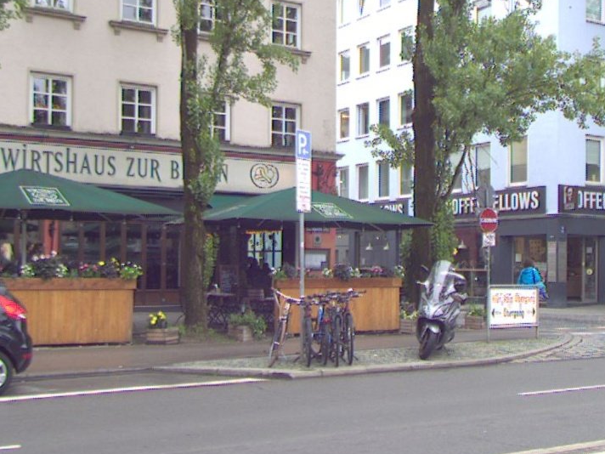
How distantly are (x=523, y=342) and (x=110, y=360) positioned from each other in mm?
7347

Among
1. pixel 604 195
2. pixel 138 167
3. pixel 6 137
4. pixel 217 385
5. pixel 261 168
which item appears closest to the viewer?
pixel 217 385

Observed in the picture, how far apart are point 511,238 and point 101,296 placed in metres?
22.0

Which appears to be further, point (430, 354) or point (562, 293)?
point (562, 293)

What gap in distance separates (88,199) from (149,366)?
13.5 ft

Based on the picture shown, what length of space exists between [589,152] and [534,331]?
678 inches

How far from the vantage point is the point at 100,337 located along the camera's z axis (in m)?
15.3

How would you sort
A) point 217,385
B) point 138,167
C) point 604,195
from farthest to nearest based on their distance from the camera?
1. point 604,195
2. point 138,167
3. point 217,385

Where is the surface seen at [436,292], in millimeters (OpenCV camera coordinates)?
(2179, 1023, 13674)

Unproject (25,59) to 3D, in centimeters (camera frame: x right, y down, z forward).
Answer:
(-708, -409, 2138)

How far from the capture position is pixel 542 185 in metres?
31.7

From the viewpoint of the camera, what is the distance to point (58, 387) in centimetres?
1032

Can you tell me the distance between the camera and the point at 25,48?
21402 millimetres

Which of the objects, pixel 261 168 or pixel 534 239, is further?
pixel 534 239

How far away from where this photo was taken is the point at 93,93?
876 inches

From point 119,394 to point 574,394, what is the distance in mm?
5182

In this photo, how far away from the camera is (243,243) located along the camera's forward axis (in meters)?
25.0

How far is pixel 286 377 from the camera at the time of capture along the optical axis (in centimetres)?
1150

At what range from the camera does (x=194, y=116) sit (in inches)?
673

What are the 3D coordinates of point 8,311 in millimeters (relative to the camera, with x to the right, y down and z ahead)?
(-3615, 1001, 10199)

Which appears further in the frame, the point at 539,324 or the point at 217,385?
the point at 539,324

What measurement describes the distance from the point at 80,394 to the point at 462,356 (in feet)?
21.2

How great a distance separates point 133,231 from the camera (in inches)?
1041
